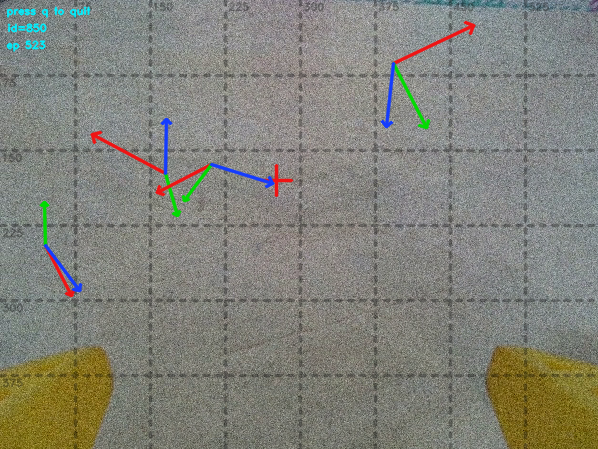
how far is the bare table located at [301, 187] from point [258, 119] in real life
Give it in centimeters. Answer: 6.6 centimetres
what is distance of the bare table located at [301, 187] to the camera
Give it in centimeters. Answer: 20.9 centimetres
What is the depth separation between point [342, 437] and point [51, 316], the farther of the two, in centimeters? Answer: 2.4 centimetres
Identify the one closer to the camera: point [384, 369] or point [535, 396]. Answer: point [535, 396]
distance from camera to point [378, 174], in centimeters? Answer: 21.7 centimetres
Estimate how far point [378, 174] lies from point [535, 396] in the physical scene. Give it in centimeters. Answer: 15.4 centimetres
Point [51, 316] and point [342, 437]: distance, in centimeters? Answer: 13.1 centimetres
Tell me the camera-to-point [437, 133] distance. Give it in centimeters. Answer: 24.1 centimetres
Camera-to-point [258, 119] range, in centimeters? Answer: 24.5 centimetres
